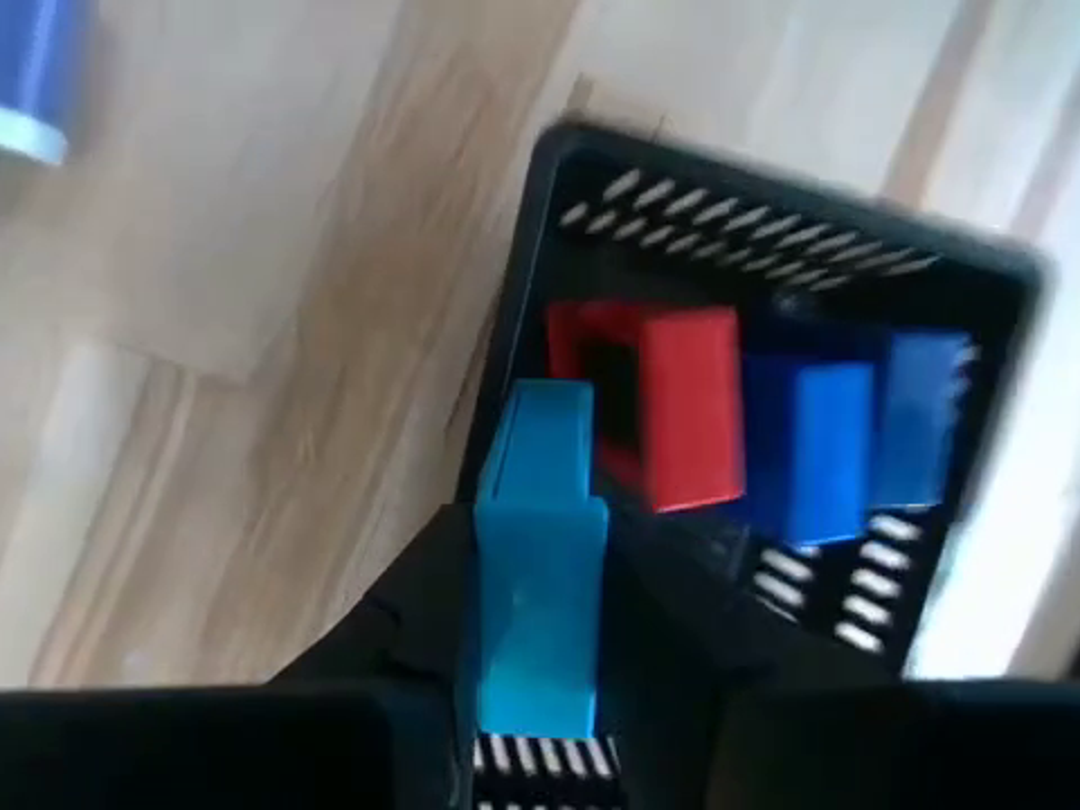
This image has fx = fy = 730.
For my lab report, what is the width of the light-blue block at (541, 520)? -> ~0.6 inches
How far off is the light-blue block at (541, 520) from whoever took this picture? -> ~3.5 inches
